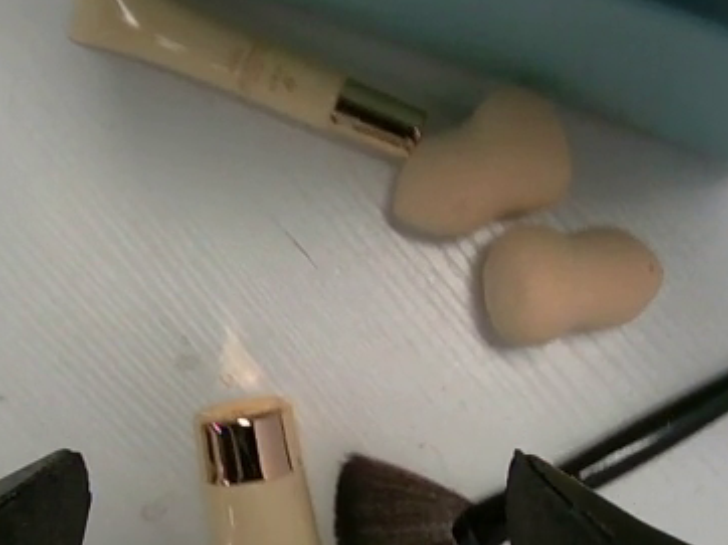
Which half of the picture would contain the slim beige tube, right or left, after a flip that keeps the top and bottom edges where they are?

right

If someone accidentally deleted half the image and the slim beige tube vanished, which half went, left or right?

left

